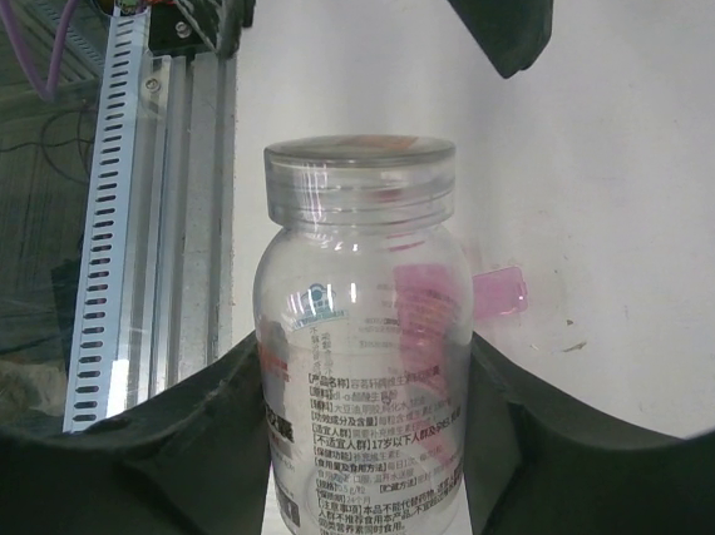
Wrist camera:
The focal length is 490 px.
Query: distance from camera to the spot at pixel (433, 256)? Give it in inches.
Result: The spot at pixel (433, 256) sits about 4 in away.
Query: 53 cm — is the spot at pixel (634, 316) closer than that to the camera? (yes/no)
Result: yes
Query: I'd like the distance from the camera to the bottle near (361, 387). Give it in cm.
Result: Looks like 10 cm.
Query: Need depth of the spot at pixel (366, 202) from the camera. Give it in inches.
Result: Estimated at 4 in.
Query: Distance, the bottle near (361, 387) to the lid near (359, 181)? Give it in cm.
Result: Somewhere around 4 cm.
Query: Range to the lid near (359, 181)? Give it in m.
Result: Approximately 0.09 m.
